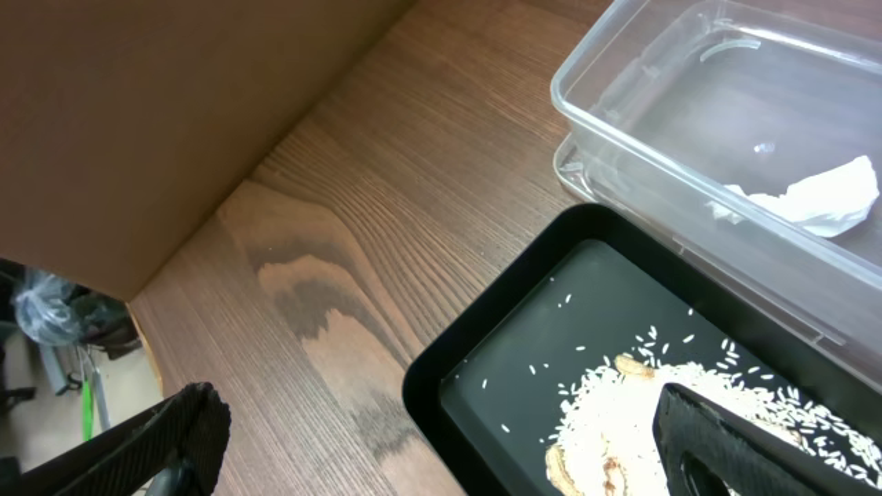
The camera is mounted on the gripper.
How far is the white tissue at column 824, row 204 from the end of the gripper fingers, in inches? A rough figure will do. The white tissue at column 824, row 204 is 11 inches away.
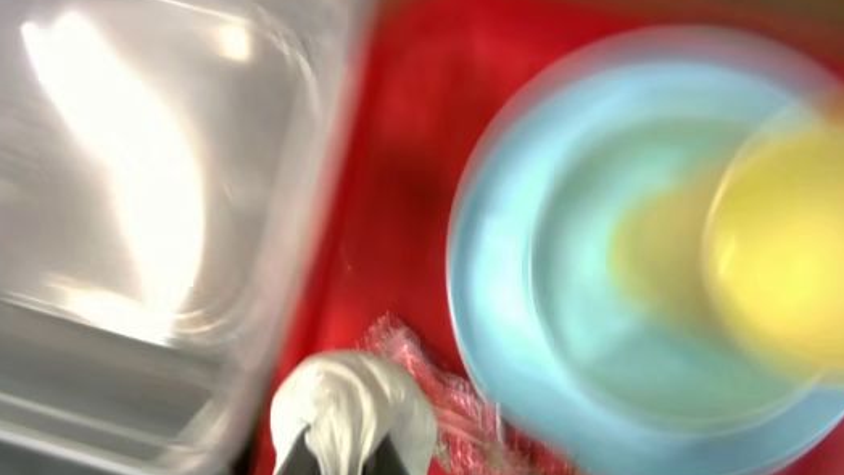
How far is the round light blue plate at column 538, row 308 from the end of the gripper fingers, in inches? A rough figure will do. The round light blue plate at column 538, row 308 is 6 inches away.
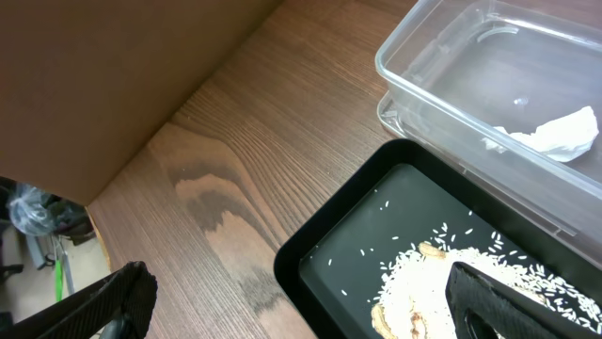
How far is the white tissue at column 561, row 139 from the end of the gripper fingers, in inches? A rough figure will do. The white tissue at column 561, row 139 is 11 inches away.
